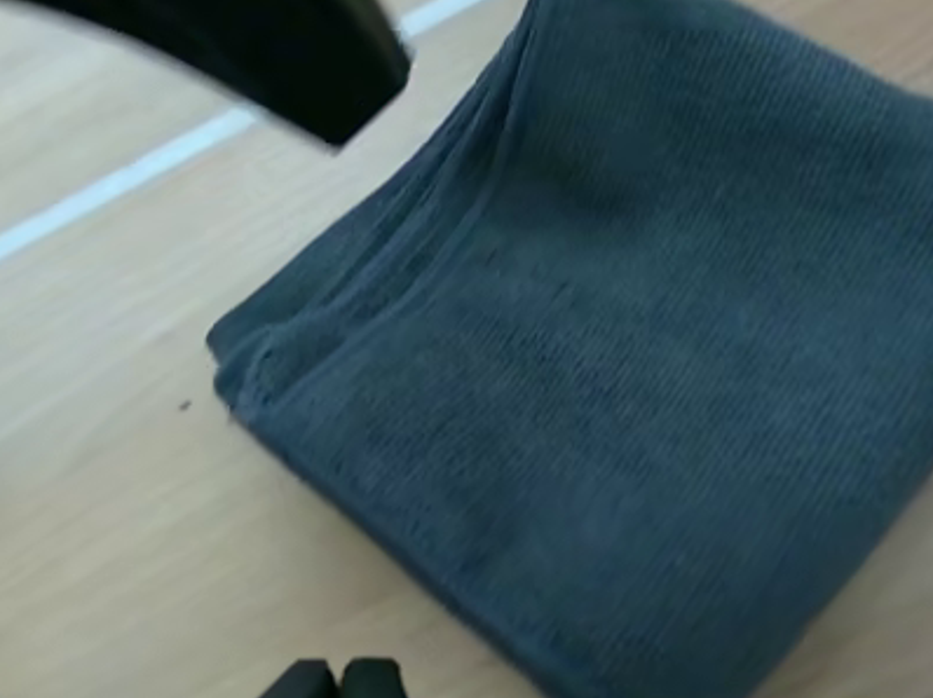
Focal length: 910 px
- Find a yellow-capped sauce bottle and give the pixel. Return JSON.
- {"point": null}
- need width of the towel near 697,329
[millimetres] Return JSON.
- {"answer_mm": 170}
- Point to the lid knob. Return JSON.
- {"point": null}
